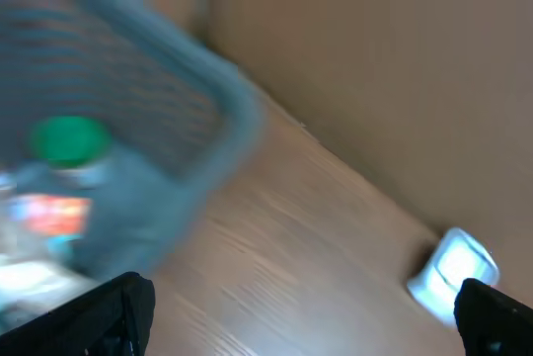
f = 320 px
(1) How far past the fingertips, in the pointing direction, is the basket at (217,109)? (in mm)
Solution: 236mm
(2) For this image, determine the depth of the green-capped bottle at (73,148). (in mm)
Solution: 392mm
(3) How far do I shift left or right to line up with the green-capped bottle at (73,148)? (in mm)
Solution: 283mm to the left
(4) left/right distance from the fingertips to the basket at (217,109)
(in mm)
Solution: 81mm to the left
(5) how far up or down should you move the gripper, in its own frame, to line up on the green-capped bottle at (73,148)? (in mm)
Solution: 67mm down
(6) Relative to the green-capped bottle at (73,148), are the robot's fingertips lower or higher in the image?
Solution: lower
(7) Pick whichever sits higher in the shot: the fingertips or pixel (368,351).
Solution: the fingertips
